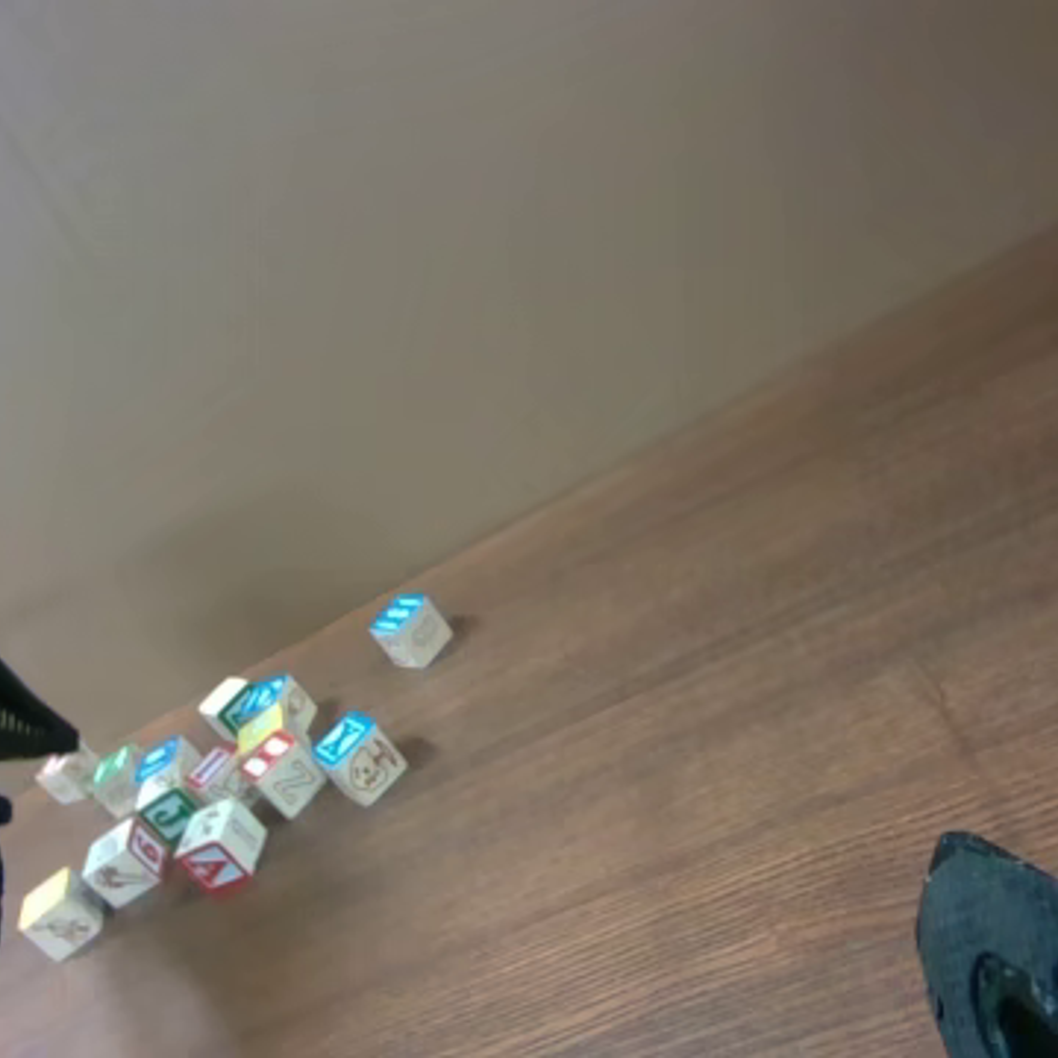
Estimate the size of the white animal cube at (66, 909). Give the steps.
True size ≈ 3.8 cm
Opposite edges: (34, 942), (86, 890)
Size in the image = √((86 - 34)² + (942 - 890)²) = 74 px
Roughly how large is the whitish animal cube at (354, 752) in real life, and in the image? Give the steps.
True size ≈ 3.7 cm
Opposite edges: (333, 731), (387, 785)
Size in the image = √((387 - 333)² + (785 - 731)²) = 76 px
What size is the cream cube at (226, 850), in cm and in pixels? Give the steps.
True size ≈ 4.2 cm
Opposite edges: (193, 817), (252, 875)
Size in the image = √((252 - 193)² + (875 - 817)²) = 83 px
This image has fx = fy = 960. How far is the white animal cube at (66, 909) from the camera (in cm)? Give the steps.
Distance from the camera = focal length · true size / size in the image = 960 · 3.8 / 74 = 49.3 cm
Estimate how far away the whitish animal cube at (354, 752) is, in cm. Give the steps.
Distance from the camera = focal length · true size / size in the image = 960 · 3.7 / 76 = 46.7 cm
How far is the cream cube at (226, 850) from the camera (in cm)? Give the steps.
Distance from the camera = focal length · true size / size in the image = 960 · 4.2 / 83 = 48.6 cm
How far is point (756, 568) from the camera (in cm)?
44.4
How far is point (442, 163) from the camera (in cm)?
54.7
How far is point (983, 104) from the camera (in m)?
0.528
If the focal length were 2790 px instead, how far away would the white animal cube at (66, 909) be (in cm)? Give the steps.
Distance from the camera = focal length · true size / size in the image = 2790 · 3.8 / 74 = 143.3 cm
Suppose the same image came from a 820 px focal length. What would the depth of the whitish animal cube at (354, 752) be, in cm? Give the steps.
Distance from the camera = focal length · true size / size in the image = 820 · 3.7 / 76 = 39.9 cm
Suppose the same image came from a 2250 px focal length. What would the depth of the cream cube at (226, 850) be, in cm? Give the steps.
Distance from the camera = focal length · true size / size in the image = 2250 · 4.2 / 83 = 113.9 cm
